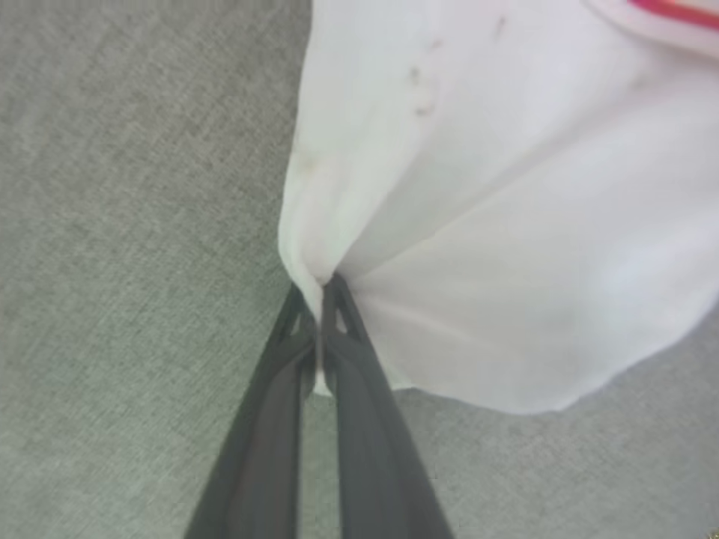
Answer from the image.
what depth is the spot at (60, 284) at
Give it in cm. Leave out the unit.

9.0

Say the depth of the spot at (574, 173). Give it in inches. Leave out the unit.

3.4

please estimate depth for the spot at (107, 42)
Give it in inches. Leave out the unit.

2.9

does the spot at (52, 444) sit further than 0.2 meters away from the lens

No.

